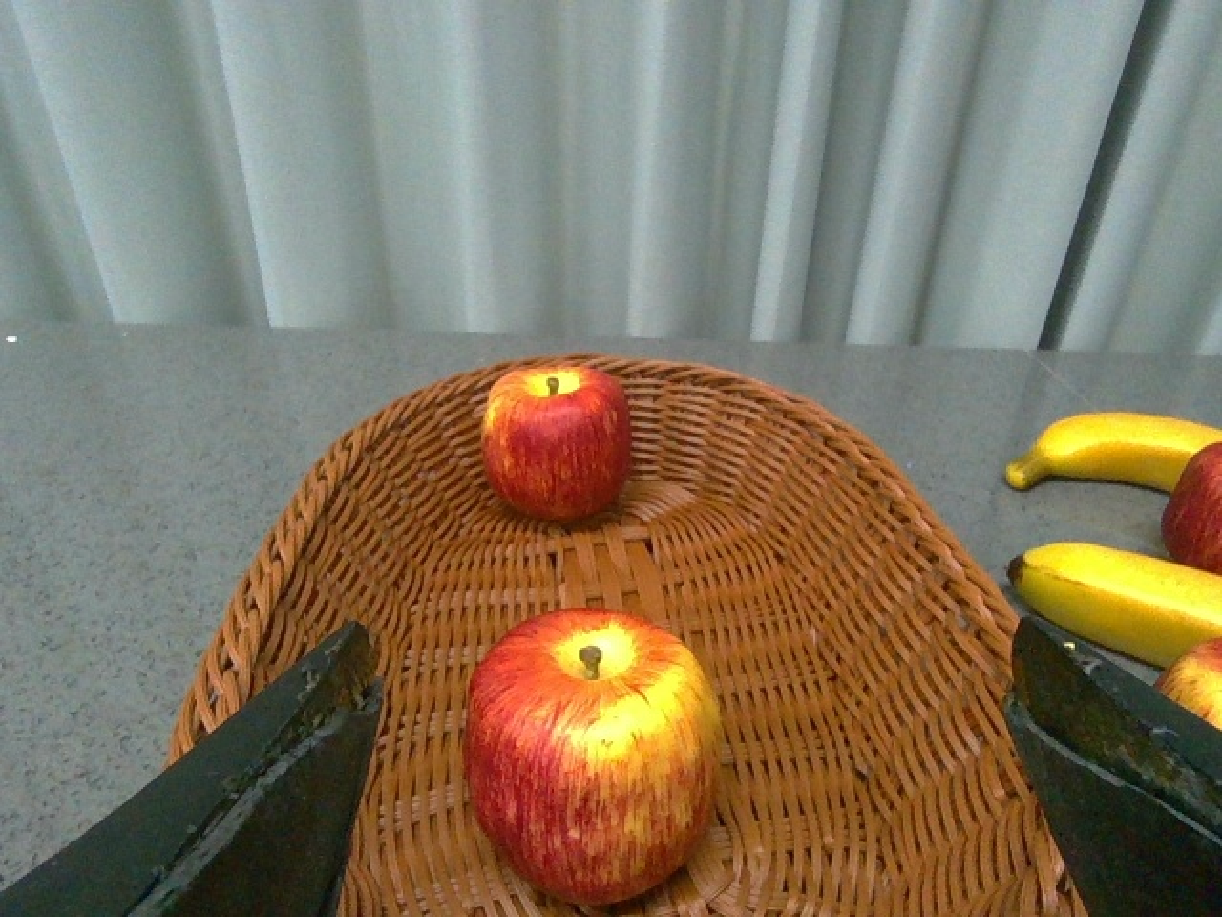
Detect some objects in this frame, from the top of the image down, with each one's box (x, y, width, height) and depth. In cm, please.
grey curtain: [0, 0, 1222, 353], 58.7 cm
brown wicker basket: [170, 355, 915, 562], 28.2 cm
red apple: [481, 367, 151, 155], 32.4 cm
yellow banana: [1004, 413, 218, 80], 43.0 cm
red apple: [1161, 443, 61, 130], 34.9 cm
yellow banana: [1008, 543, 214, 124], 30.3 cm
red apple: [464, 609, 258, 297], 18.0 cm
red apple: [1155, 638, 67, 90], 23.1 cm

